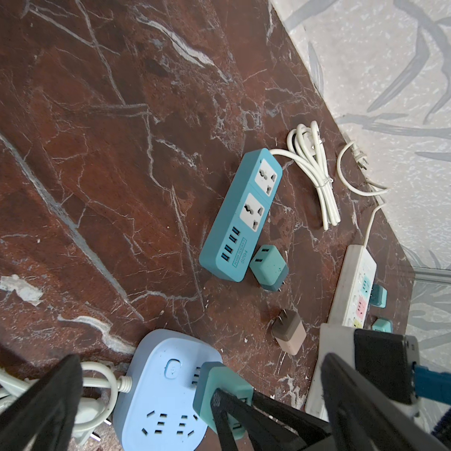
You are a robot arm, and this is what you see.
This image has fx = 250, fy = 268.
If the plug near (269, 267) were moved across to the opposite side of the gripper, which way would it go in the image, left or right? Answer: Left.
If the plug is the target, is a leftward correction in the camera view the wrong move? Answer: Yes.
